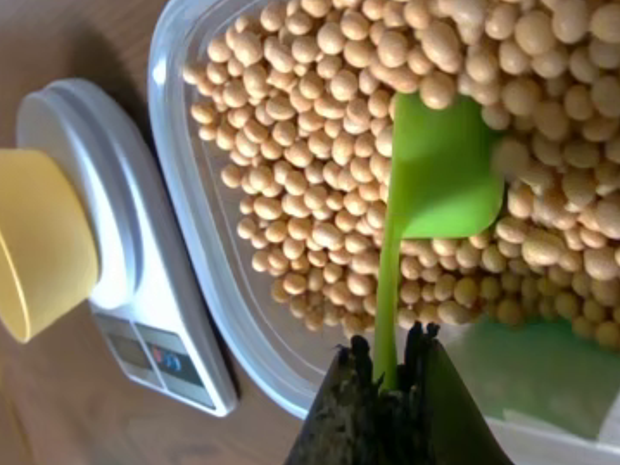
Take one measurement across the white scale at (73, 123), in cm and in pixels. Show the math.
Actual size ≈ 21.9 cm
Edges: (55, 82), (199, 408)
Size in the image = √((199 - 55)² + (408 - 82)²) = 356 px
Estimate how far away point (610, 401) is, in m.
0.11
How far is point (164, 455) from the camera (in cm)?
48.2
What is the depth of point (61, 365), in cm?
64.1
